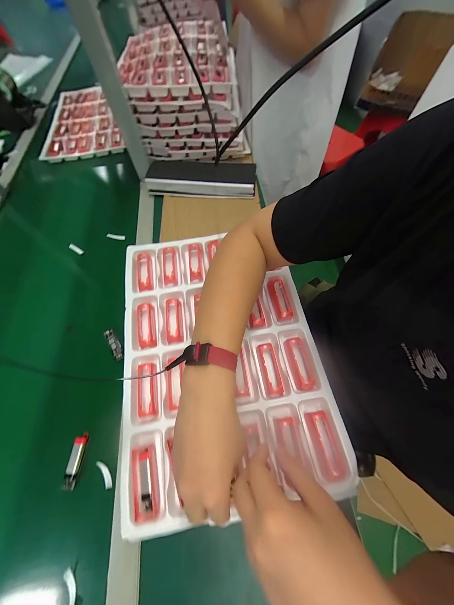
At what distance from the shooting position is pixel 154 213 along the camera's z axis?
62.0 centimetres

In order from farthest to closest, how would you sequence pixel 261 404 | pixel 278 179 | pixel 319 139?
pixel 278 179 > pixel 319 139 > pixel 261 404

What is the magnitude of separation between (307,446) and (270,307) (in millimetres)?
212

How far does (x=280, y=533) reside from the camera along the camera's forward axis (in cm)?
16.3

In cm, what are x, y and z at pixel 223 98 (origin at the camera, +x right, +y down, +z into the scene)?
(-0.8, -48.7, 51.7)

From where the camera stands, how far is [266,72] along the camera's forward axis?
59.5cm

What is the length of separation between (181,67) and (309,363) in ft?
2.589

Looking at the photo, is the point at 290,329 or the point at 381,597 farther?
the point at 290,329

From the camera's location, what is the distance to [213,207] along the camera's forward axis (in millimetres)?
612

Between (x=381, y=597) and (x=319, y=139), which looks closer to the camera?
(x=381, y=597)

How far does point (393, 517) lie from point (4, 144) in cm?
199.2

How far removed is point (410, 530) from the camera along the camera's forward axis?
83.4 centimetres

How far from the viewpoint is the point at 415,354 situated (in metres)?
0.223

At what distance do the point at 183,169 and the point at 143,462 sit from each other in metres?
0.702

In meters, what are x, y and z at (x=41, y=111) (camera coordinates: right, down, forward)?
(-0.681, -0.702, 0.795)

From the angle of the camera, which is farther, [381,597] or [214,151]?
[214,151]

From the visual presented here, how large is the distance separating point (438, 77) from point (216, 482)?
1159 mm

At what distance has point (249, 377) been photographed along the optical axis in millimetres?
342

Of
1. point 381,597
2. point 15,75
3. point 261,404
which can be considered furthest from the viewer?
point 15,75

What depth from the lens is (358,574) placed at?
0.154 metres

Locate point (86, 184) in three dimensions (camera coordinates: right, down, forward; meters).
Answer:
(-0.669, -0.562, 1.033)

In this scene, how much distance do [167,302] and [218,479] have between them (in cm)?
28.0

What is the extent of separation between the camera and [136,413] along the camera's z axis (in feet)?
1.075
